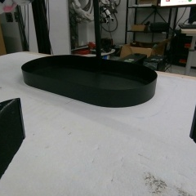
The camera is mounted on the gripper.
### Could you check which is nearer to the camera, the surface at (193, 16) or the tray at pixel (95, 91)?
The tray at pixel (95, 91), I think.

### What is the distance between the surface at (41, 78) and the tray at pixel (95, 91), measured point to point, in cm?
11.9 centimeters or so.

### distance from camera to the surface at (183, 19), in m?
2.801 meters from the camera.

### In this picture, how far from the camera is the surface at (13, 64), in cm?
I'd say 50.8 centimeters.

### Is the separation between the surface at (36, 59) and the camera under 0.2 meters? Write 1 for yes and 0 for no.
0

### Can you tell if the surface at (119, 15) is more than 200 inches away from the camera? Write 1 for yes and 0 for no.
0

